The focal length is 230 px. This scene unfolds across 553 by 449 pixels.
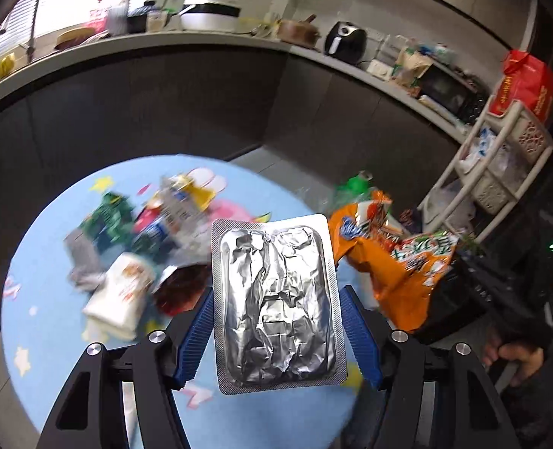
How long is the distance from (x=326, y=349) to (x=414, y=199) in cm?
139.0

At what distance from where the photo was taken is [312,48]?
4.090 feet

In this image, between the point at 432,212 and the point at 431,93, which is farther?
the point at 431,93

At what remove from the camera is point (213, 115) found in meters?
1.036

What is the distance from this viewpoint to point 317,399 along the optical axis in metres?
0.202

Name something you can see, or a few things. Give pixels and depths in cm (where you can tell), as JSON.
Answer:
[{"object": "foil tray", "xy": [276, 302], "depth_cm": 11.0}, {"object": "table", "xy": [48, 253]}]

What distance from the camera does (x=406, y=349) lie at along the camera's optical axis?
0.061m

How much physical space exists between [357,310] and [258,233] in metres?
0.066

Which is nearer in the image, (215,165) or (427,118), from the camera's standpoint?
(215,165)

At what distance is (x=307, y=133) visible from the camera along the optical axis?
140.4 centimetres

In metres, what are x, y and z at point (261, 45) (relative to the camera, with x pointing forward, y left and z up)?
(0.924, 0.083, 0.918)

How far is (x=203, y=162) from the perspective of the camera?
42.9 cm

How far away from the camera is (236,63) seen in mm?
904

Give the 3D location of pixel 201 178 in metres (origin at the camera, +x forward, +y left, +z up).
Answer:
(0.396, 0.134, 0.082)

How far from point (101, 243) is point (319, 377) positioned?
1.041 ft

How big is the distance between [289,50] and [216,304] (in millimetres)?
1492

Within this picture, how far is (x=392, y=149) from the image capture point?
1.147m

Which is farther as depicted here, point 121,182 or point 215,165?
point 215,165
